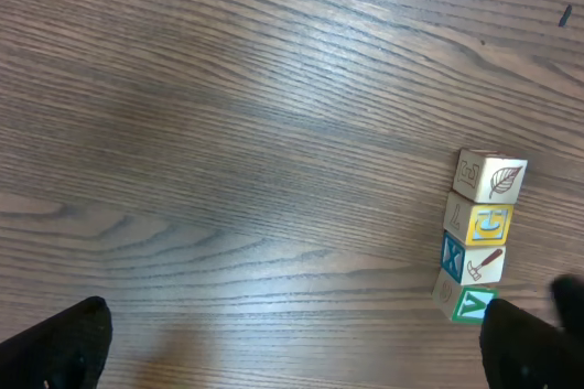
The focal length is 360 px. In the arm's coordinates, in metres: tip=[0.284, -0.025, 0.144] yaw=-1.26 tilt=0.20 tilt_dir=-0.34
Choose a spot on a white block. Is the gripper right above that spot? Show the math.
White block: at (489, 175)
Where the gripper would land: (262, 173)
Offset right in the picture ≈ 0.144 m
Offset up in the picture ≈ 0.003 m
Picture right, in the arm's axes = (cos(yaw), sin(yaw)) = (cos(-1.26), sin(-1.26)) = (0.306, -0.952)
Picture up, in the arm's axes = (-sin(yaw), cos(yaw)) = (0.952, 0.306)
Move = offset right × picture right + offset up × picture up = 0.144 × (0.306, -0.952) + 0.003 × (0.952, 0.306) = (0.047, -0.136) m
Target = tip + move = (0.284, -0.025) + (0.047, -0.136) = (0.331, -0.161) m
Distance to move = √(0.047² + (-0.136)²) = 0.144 m
Lined up (within 0.02 m)? 0.144 ≥ 0.02, so no
